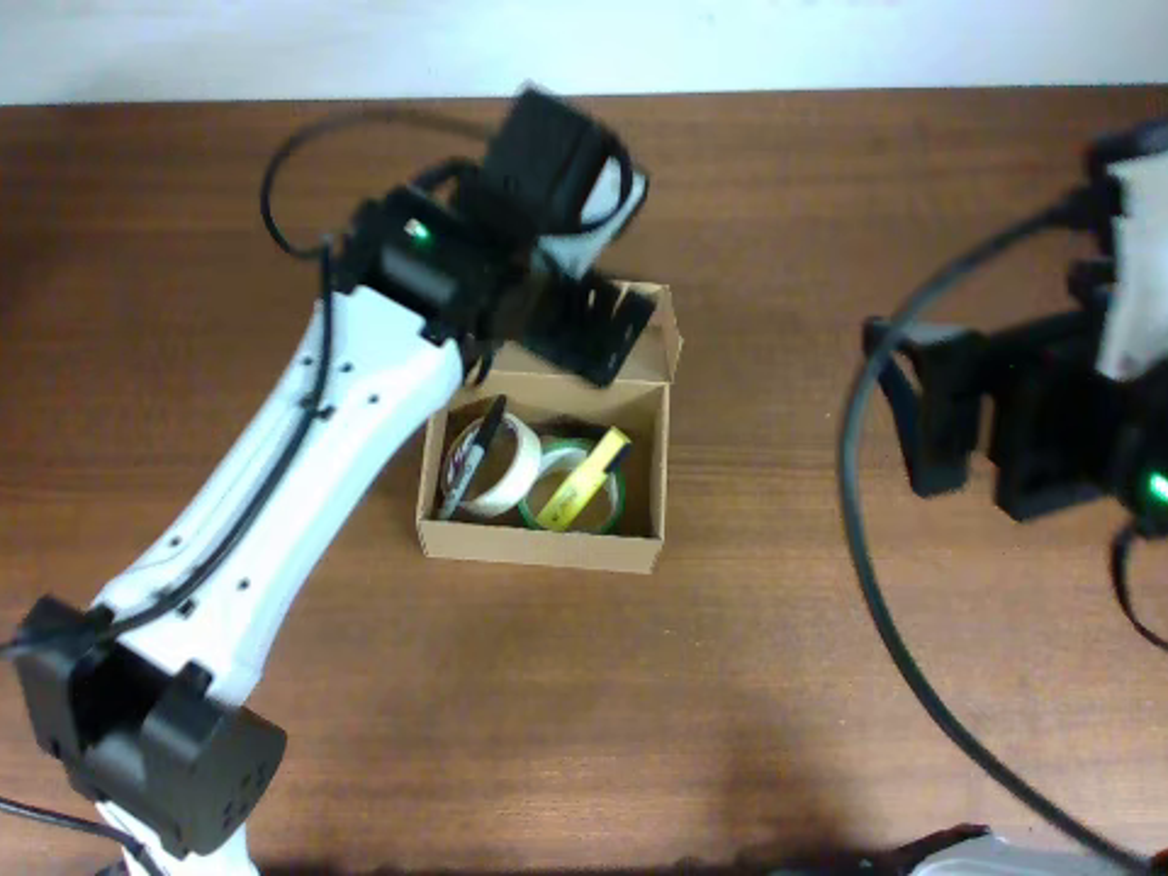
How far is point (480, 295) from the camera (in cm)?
48.2
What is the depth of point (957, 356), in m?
0.38
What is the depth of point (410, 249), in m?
0.49
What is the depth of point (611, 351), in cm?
67.8
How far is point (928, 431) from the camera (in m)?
0.40
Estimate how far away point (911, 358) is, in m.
0.40
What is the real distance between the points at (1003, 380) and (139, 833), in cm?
42.3
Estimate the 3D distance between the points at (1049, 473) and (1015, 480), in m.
0.01
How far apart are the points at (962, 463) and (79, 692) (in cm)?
37.5
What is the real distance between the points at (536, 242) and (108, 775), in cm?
30.8
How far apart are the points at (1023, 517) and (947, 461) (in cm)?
3.2
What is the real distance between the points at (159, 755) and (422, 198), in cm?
26.0
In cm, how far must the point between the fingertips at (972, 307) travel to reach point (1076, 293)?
4.9
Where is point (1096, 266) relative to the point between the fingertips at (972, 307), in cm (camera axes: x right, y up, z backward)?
4.8, 1.6, 1.0
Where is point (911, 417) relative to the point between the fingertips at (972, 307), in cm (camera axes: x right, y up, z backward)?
-3.9, -4.7, 3.8
